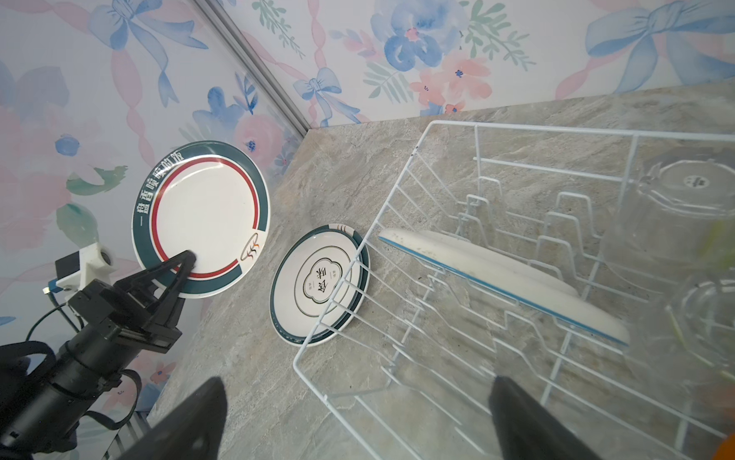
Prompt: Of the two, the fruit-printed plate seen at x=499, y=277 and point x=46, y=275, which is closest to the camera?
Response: the fruit-printed plate seen at x=499, y=277

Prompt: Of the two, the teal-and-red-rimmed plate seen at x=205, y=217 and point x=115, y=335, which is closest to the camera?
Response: point x=115, y=335

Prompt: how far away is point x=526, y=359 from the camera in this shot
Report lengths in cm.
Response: 29.8 cm

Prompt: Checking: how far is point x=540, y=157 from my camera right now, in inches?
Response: 16.1 in

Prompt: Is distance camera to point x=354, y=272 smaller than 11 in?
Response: no

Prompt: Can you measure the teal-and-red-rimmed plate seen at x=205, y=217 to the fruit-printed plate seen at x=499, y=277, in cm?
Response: 35.5 cm

